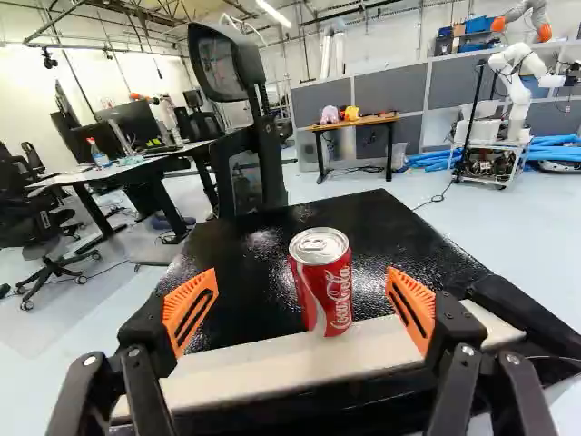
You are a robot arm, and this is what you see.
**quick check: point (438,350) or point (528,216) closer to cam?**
point (438,350)

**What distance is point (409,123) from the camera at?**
8.8 ft

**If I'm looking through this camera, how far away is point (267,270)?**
1.1 ft

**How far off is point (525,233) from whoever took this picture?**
4.9 ft

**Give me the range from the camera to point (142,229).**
8.4 ft

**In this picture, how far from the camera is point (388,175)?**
8.5 ft

